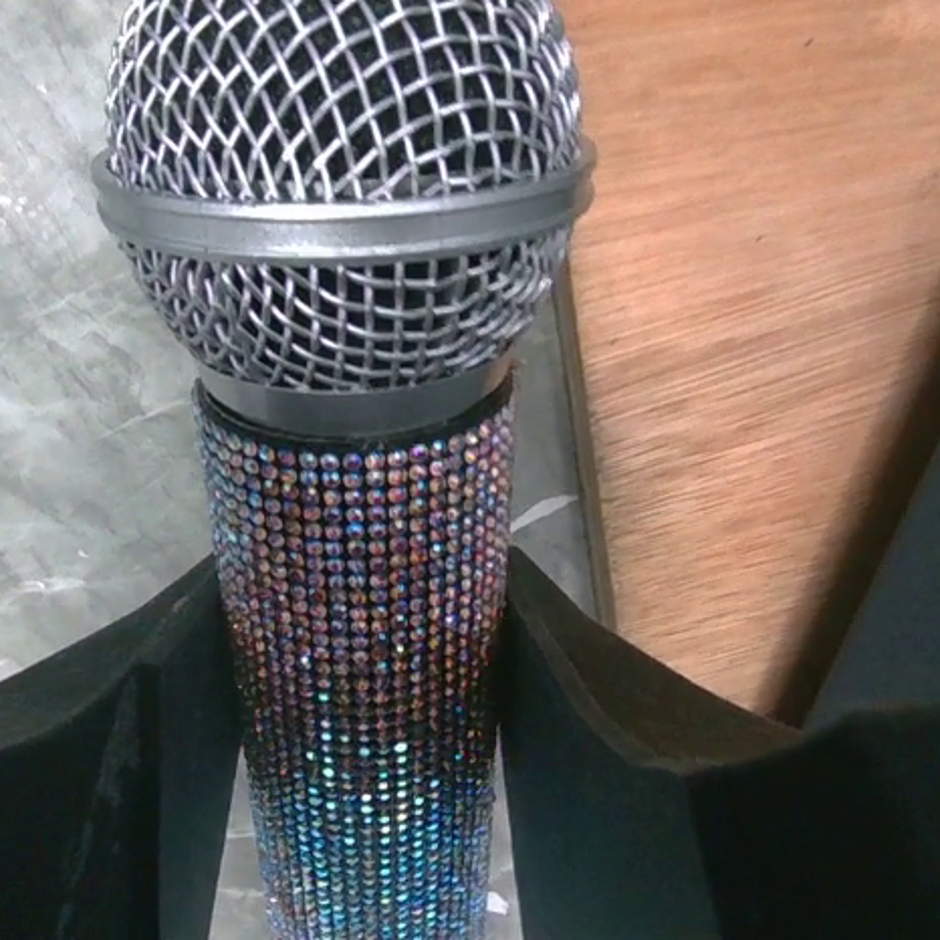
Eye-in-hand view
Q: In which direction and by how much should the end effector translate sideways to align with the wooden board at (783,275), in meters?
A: 0.066 meters to the right
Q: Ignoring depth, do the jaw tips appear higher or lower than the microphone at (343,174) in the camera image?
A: lower
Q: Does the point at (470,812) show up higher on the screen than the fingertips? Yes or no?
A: no
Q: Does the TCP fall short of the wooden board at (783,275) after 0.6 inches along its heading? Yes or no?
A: yes
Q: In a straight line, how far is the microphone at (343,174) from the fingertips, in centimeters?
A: 8.4 centimeters
